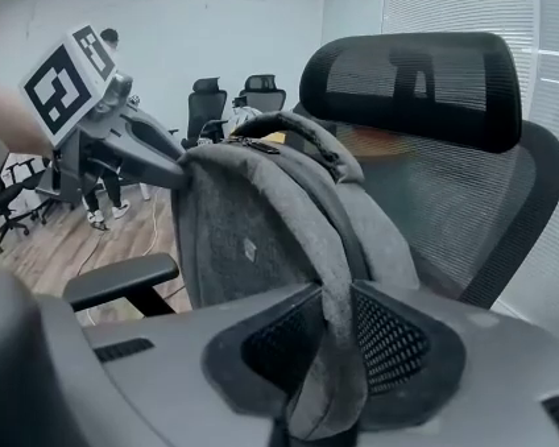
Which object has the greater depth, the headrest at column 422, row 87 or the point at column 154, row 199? The point at column 154, row 199 sits farther back.
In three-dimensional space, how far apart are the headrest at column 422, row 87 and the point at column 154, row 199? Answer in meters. Straight line: 2.352 m.
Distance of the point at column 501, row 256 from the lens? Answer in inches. About 6.4 in from the camera.
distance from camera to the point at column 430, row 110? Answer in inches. I'd estimate 7.5 in.
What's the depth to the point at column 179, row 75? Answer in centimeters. It's about 194.5 cm away.
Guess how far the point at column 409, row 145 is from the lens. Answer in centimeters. Somewhere near 24.9 cm.
